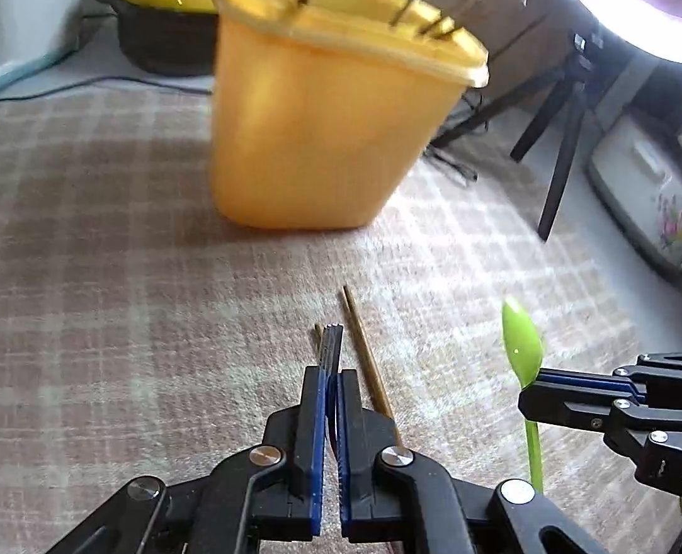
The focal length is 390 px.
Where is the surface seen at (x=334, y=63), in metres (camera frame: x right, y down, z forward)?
(-0.002, -0.087, 0.141)

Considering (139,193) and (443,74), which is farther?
(139,193)

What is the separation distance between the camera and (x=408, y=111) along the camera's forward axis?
6.89 inches

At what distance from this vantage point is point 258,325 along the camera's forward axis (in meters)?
0.199

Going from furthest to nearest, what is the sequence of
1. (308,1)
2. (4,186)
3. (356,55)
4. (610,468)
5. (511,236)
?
(511,236) > (610,468) > (4,186) > (356,55) > (308,1)

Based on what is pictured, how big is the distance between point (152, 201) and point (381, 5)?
196 millimetres

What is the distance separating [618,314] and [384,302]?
0.281 metres

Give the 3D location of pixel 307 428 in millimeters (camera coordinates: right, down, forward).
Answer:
(-8, 36, 87)

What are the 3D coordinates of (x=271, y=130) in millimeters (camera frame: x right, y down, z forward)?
(-32, -68, 170)

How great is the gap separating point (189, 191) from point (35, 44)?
0.252 meters

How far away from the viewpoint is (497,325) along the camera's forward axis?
0.259 meters

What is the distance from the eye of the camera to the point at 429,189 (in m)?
0.325

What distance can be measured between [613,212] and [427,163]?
0.347 meters

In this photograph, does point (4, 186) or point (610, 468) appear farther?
point (610, 468)

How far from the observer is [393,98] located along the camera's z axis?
165mm

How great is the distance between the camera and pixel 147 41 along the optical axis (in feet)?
0.875

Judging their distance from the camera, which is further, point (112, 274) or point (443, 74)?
point (112, 274)

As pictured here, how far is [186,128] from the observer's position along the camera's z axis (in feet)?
0.882

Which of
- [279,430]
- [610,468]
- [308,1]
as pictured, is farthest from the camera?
[610,468]

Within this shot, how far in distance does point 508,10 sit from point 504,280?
17.65 inches

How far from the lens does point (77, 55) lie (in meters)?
0.291

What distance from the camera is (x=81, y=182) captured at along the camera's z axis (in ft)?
0.682

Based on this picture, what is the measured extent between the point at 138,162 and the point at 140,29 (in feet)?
0.468
